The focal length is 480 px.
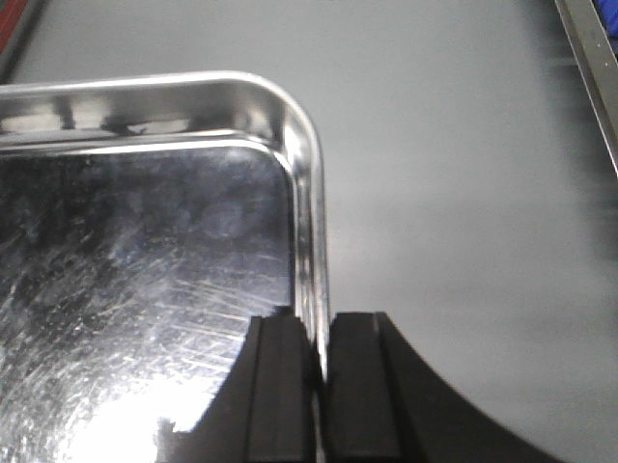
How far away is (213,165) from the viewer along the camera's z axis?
161mm

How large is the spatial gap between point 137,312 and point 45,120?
73 mm

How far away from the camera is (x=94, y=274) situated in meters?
0.16

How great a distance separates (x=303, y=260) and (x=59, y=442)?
0.299 feet

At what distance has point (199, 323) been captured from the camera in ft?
0.49

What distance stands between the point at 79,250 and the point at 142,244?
0.02 meters

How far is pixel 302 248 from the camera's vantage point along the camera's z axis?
0.527ft

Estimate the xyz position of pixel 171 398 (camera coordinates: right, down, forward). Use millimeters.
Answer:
(-42, 56, 146)

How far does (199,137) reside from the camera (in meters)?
0.16

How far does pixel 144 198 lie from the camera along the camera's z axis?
16.0cm

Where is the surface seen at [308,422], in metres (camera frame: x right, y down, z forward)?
(0.000, 0.035, 0.081)

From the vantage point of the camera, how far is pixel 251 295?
0.498 feet

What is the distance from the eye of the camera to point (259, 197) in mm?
158

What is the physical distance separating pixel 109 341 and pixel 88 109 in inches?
3.02

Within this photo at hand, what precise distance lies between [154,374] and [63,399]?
0.03 metres

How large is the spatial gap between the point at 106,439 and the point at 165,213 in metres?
0.07

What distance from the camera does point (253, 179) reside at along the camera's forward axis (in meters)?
0.16

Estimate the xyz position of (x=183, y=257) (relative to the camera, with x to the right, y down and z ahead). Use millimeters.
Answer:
(-41, 14, 156)
